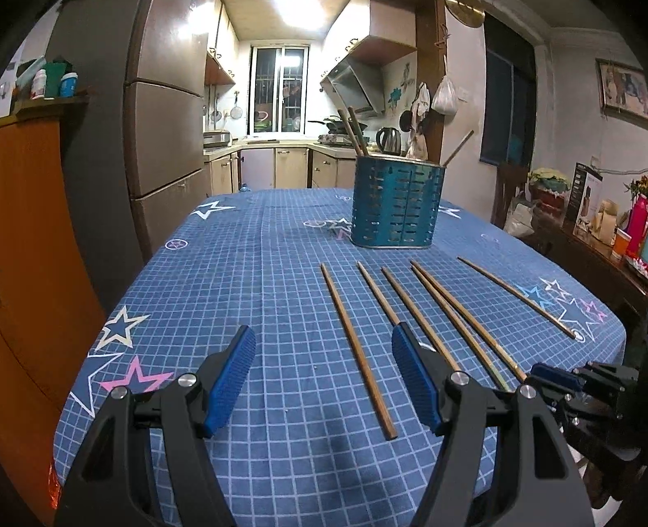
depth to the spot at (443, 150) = 51.8 in
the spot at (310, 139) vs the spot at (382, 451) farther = the spot at (310, 139)
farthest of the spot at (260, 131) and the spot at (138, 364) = the spot at (260, 131)
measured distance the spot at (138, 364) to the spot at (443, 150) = 65.2 in
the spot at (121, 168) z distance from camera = 20.1 in
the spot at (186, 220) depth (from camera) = 19.3 in
